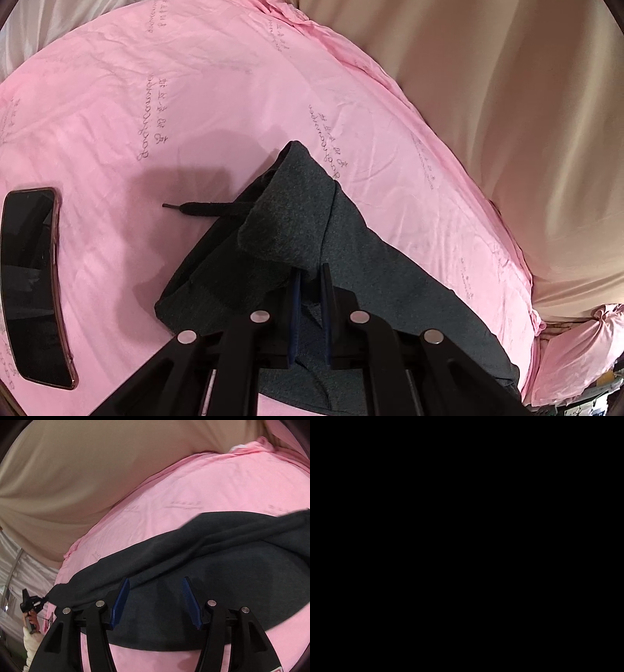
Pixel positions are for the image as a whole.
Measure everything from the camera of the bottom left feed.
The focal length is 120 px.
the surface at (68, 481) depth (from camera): 343 mm
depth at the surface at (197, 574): 151 mm
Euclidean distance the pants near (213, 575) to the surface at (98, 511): 603 mm
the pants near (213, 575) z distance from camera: 137 mm
